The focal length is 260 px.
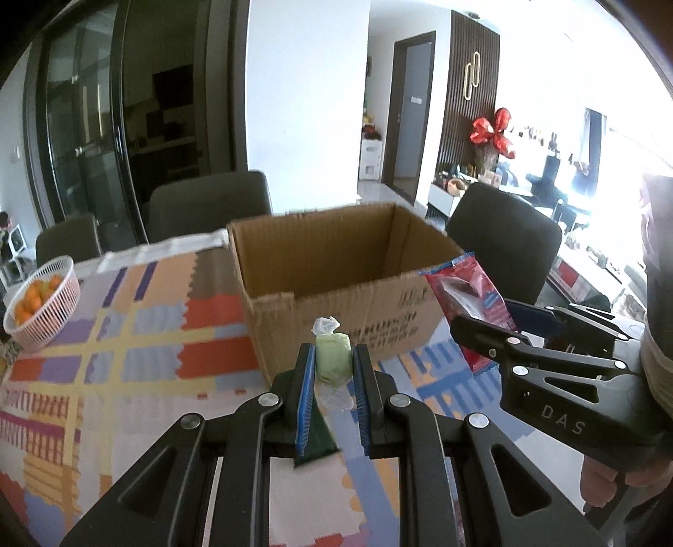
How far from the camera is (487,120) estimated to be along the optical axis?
1.806 m

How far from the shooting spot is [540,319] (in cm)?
13.0

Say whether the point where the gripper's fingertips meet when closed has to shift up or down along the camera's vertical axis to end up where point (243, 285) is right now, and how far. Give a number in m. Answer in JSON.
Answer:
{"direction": "up", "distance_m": 0.035}

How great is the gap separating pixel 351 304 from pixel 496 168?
291.8 cm

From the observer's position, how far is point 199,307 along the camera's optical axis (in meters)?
0.384

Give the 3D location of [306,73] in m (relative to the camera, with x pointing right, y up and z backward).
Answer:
(-0.129, 1.029, -0.937)

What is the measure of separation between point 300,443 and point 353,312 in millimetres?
164

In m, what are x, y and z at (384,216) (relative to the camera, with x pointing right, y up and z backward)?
(0.072, 0.099, -0.353)

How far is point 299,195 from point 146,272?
1045mm

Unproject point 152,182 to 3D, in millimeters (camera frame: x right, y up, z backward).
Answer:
(-2257, 1293, -2467)

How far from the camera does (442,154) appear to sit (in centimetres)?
214.4

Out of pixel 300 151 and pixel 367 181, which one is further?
pixel 367 181

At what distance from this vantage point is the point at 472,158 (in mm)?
2202

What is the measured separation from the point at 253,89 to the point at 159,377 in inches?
48.90

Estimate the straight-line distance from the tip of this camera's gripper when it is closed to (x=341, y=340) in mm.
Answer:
10

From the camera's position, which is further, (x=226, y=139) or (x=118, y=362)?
(x=226, y=139)

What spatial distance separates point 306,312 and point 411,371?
19.1cm

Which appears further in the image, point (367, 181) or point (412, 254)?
point (367, 181)

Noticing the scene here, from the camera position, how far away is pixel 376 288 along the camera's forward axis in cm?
21.4

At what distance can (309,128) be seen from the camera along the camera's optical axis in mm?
1132

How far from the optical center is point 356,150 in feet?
4.172

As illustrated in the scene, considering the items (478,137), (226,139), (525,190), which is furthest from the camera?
(525,190)

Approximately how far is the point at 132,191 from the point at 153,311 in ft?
4.247

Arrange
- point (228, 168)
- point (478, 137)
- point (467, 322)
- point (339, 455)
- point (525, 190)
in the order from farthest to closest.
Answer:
1. point (525, 190)
2. point (478, 137)
3. point (228, 168)
4. point (339, 455)
5. point (467, 322)

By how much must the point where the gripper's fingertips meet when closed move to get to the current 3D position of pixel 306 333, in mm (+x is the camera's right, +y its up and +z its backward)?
(-23, -6, -88)

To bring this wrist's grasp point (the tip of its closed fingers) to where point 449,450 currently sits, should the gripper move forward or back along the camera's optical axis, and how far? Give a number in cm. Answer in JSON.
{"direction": "back", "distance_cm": 7.0}

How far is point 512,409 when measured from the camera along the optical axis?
2.96 inches
